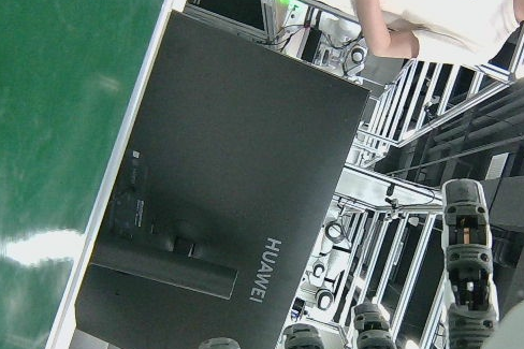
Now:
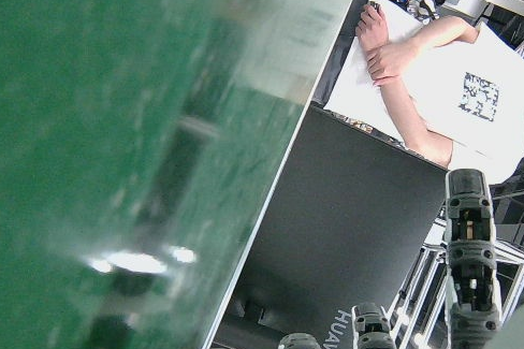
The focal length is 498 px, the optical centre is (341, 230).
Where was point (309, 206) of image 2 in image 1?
[230, 134]
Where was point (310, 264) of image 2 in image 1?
[236, 194]
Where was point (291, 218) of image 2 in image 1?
[213, 147]
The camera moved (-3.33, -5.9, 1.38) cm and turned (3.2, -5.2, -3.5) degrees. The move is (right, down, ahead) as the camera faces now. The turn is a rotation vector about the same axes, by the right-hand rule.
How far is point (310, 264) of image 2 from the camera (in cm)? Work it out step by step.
Match in image 1: (236, 194)
Lens distortion: small
With the camera's turn undone = (236, 194) rotated by (-3.2, 5.2, 3.5) degrees = (284, 217)
Disparity in y = 217 - 264 = -47 px
Pixels from centre = 217 - 230 = -13 px
Depth = (focal length * move down - pixels from centre * move ahead) / disparity = (498 * (-5.9) - (-13) * 1.38) / (-47) = (-2938.2 - (-17.94)) / (-47) = -2920.26 / (-47) = 62.1 cm
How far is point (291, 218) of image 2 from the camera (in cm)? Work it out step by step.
Match in image 1: (213, 147)
Lens distortion: small
With the camera's turn undone = (213, 147) rotated by (-3.2, 5.2, 3.5) degrees = (265, 171)
Disparity in y = 171 - 218 = -47 px
Pixels from centre = 171 - 230 = -59 px
Depth = (focal length * move down - pixels from centre * move ahead) / disparity = (498 * (-5.9) - (-59) * 1.38) / (-47) = (-2938.2 - (-81.42)) / (-47) = -2856.78 / (-47) = 60.8 cm
